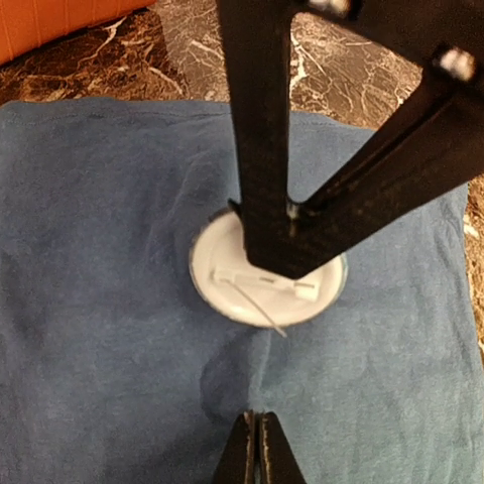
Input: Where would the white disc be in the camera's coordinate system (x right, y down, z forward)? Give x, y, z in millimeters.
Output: (1, 15, 96)
